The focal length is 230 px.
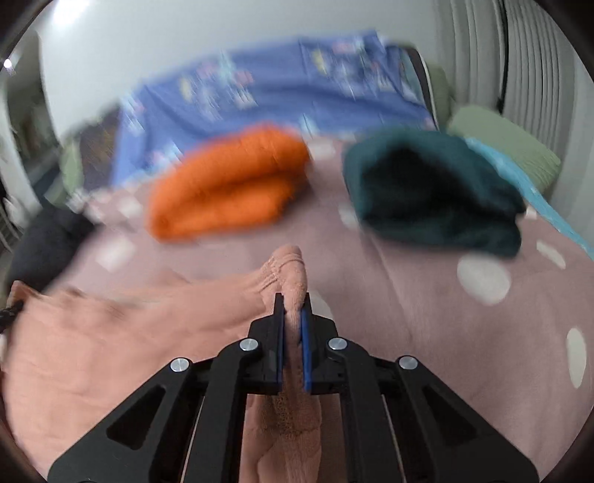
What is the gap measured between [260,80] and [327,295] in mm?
950

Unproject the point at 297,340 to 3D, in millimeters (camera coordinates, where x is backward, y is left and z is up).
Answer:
(-97, -2, -44)

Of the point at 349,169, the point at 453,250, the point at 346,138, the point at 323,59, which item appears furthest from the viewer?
the point at 323,59

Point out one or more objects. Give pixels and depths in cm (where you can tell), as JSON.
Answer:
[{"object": "blue printed sheet", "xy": [282, 89], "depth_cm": 79.9}, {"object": "green pillow", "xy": [505, 141]}, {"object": "curtain", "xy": [520, 56]}, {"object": "folded orange jacket", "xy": [230, 186], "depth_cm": 31.3}]

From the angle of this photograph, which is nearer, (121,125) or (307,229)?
(307,229)

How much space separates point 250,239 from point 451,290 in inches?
9.53

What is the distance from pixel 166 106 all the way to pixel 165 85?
0.127m

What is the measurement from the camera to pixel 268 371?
0.222 feet

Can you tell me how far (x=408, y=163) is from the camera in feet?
0.714

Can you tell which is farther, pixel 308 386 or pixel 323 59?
pixel 323 59

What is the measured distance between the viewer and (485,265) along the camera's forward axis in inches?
7.78

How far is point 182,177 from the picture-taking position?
1.009 feet

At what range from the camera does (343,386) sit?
6.1cm

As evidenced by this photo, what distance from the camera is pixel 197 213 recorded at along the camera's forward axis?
29.6 cm

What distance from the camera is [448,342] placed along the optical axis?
151mm

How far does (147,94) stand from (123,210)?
2.315 feet

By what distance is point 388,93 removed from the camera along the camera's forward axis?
0.771 metres

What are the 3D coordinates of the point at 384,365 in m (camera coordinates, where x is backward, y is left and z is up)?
(-0.069, -0.032, -0.044)
